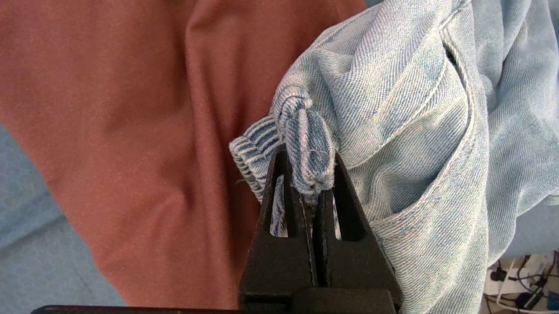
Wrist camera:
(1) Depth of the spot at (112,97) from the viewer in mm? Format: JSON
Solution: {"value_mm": 165}
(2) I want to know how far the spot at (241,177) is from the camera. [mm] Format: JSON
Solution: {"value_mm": 200}
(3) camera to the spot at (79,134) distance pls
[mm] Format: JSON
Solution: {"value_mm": 169}
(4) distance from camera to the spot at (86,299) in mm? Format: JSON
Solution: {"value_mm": 208}
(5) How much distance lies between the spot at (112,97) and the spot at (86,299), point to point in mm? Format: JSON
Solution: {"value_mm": 153}
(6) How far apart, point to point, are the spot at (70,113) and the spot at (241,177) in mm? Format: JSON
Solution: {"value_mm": 110}
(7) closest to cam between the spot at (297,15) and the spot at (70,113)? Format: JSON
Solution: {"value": "spot at (70,113)"}
